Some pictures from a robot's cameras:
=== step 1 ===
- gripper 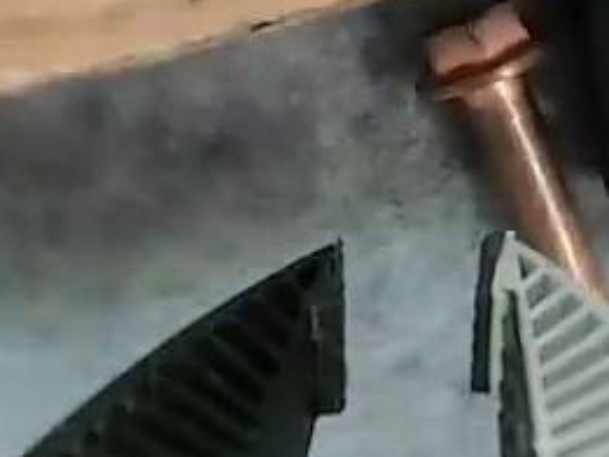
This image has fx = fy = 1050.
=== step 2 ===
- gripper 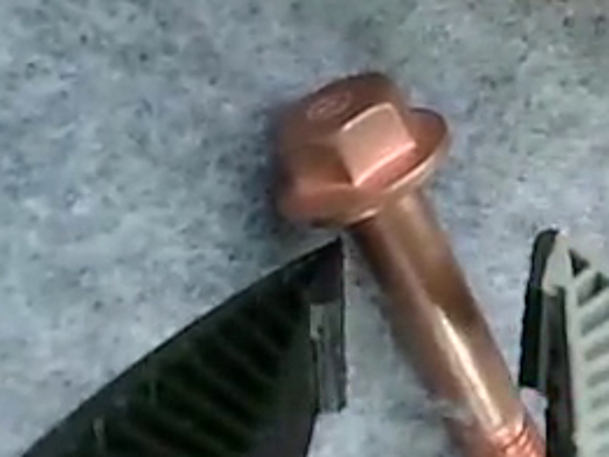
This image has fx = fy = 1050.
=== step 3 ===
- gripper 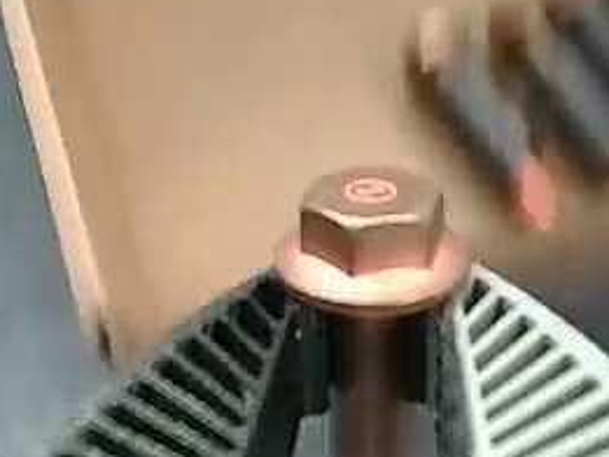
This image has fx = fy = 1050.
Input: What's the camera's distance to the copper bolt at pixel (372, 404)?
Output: approximately 12.2cm
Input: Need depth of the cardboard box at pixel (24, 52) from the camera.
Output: approximately 22.4cm
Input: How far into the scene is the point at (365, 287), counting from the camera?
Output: approximately 11.2cm
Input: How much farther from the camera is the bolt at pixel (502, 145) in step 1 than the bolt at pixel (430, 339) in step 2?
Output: 2.5cm
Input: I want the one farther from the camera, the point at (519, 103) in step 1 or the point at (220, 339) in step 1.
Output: the point at (519, 103) in step 1
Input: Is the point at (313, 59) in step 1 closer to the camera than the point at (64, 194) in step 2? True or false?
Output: false
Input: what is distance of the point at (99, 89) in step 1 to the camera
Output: approximately 15.7cm
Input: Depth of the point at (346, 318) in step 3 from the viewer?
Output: approximately 11.7cm
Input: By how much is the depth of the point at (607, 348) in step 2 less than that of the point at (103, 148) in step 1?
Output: 5.6cm
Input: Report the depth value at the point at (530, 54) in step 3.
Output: approximately 27.1cm
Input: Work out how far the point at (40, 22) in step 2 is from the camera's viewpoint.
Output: approximately 10.7cm
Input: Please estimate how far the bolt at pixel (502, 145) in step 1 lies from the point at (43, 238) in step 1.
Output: approximately 7.0cm
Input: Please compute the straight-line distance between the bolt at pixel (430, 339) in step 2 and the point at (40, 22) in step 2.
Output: approximately 5.4cm
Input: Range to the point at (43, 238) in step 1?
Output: approximately 16.2cm
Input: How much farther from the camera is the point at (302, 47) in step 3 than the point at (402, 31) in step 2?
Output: 18.1cm
